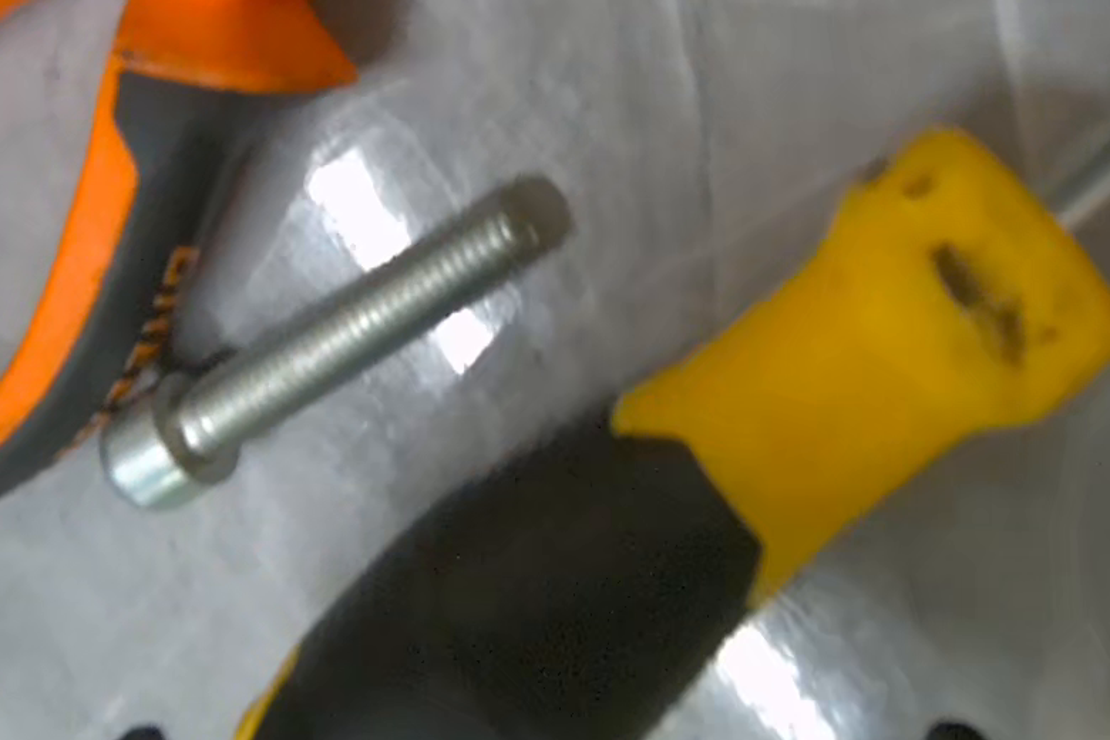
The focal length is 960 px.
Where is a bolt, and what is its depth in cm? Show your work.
Position in the image: (330, 336)
Edge pixels: (114, 484), (553, 186)
Apparent span = sqrt((553 - 114)^2 + (484 - 186)^2) = 531 px
Physical span ≈ 6.4 cm
Distance from the camera = focal length * physical span / apparent span = 960 * 6.4 / 531 = 11.6 cm
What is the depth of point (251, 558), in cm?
13.4
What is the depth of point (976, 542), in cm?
10.9
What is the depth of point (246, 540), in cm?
13.4
